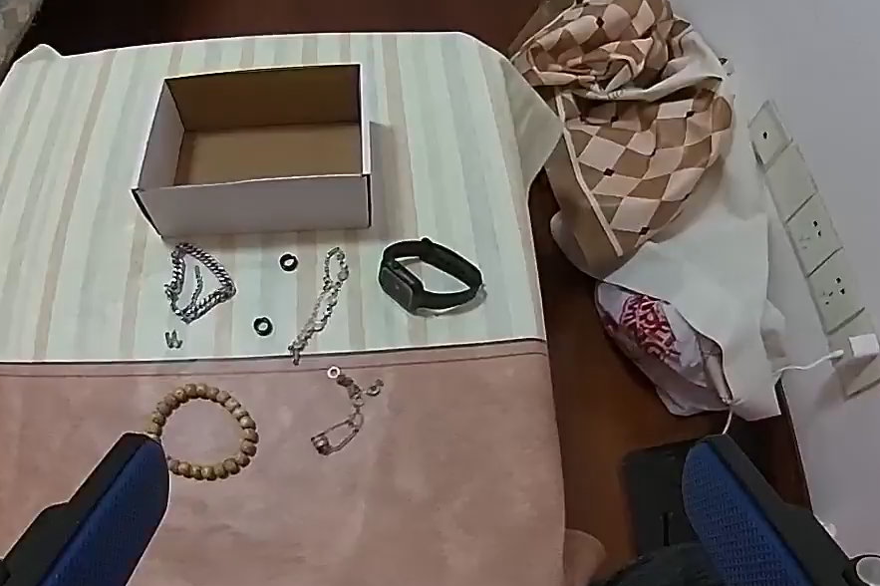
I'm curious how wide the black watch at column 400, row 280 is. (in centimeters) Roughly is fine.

8

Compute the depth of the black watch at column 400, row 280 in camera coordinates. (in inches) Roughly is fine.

17

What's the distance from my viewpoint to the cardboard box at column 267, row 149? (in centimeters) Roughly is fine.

53

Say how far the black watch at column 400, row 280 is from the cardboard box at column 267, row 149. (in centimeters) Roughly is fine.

19

